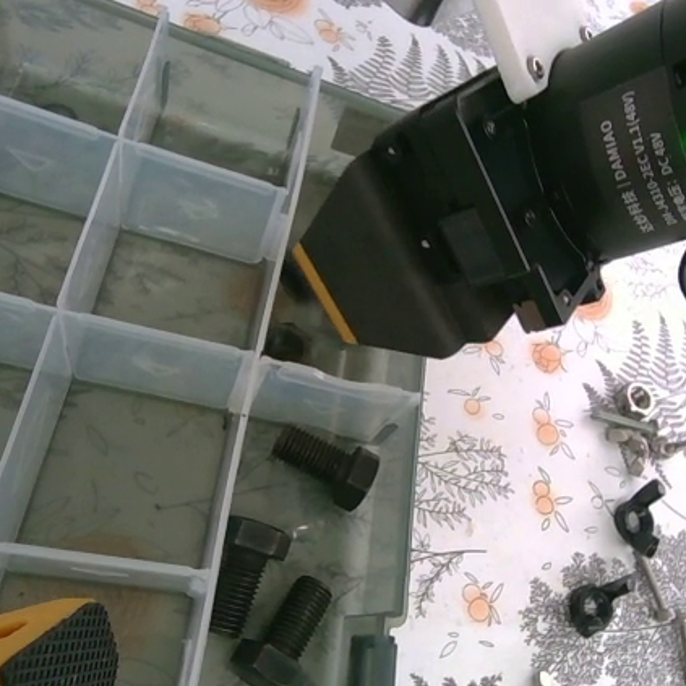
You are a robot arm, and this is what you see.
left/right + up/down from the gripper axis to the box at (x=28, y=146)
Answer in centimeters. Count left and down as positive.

[14, -5]

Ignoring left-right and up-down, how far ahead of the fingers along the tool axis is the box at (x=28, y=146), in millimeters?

181

